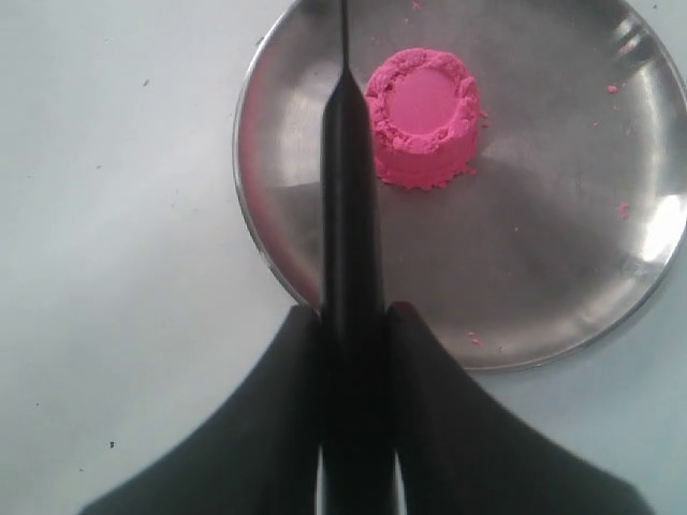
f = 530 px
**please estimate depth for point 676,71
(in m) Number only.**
0.325

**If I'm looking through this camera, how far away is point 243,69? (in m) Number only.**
0.362

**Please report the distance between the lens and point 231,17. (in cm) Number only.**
37.3

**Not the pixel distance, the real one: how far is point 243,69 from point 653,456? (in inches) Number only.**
13.3

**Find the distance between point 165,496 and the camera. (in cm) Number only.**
6.0

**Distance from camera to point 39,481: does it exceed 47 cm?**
No.

